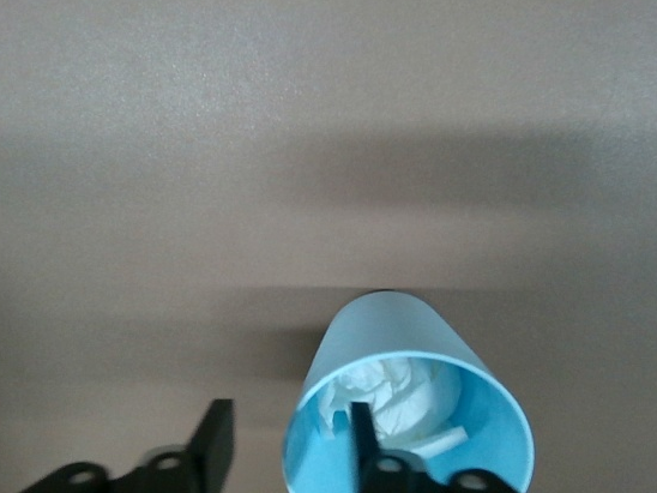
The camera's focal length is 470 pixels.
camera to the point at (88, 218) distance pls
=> approx. 21.1 cm
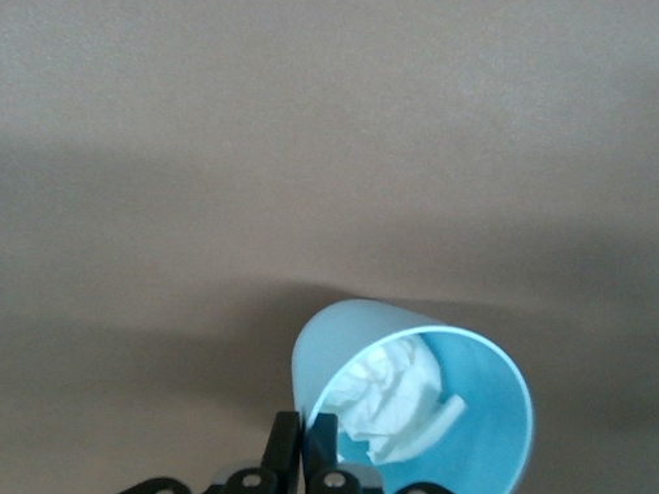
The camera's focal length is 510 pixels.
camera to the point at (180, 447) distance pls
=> approx. 24.2 cm
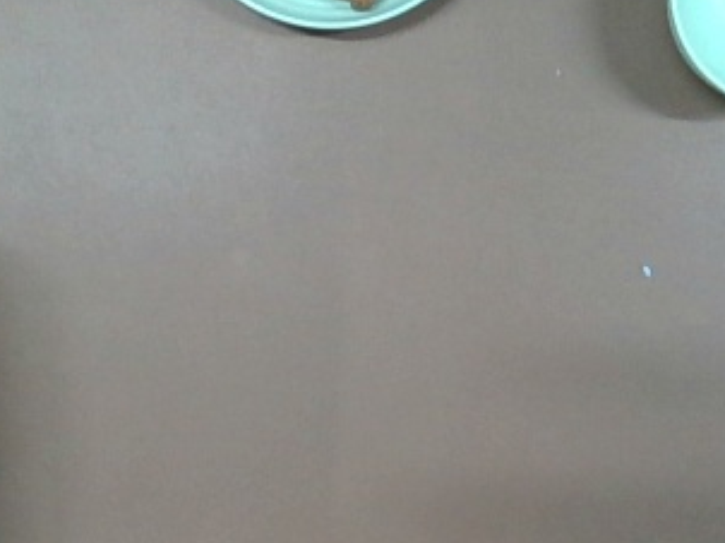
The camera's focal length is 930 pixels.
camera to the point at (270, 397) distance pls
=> approx. 60.8 cm
